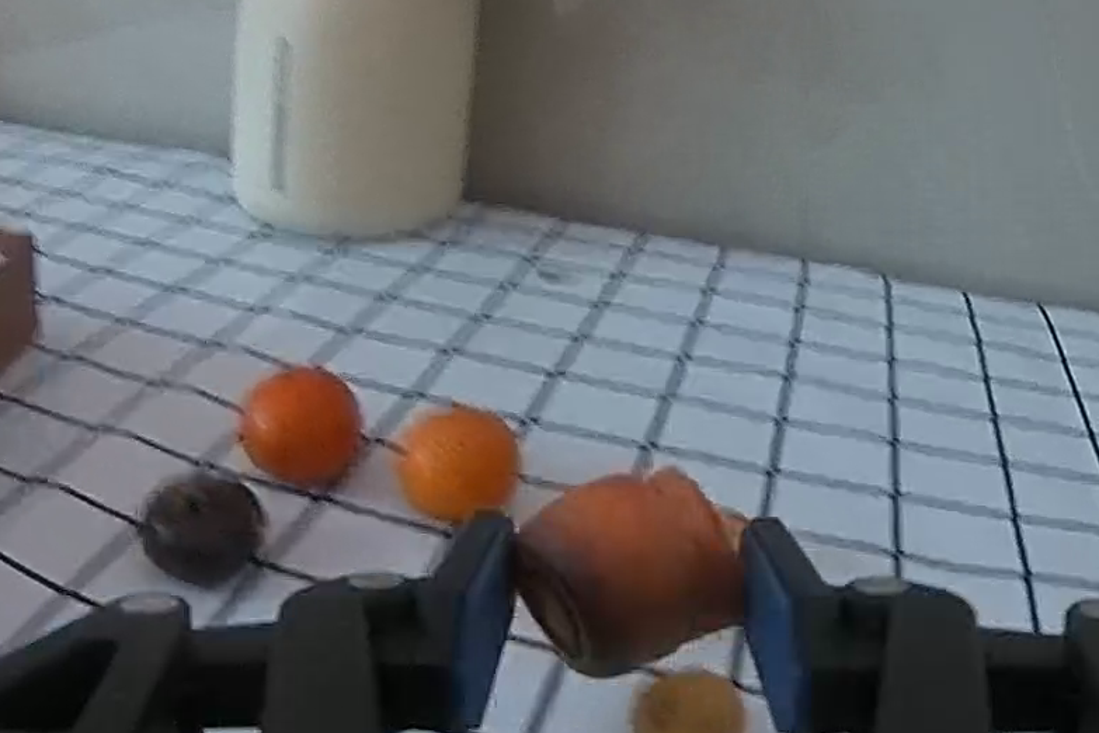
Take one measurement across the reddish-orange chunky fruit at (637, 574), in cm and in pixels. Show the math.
Physical size ≈ 2.6 cm
Edge pixels: (596, 479), (672, 653)
Apparent size = √((672 - 596)² + (653 - 479)²) = 190 px
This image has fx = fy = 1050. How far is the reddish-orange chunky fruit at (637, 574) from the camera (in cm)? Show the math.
Distance from the camera = focal length · physical size / apparent size = 1050 · 2.6 / 190 = 14.4 cm
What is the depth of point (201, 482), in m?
0.295
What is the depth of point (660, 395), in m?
0.437
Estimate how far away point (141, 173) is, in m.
0.608
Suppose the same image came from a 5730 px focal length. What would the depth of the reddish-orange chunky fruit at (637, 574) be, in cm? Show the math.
Distance from the camera = focal length · physical size / apparent size = 5730 · 2.6 / 190 = 78.4 cm
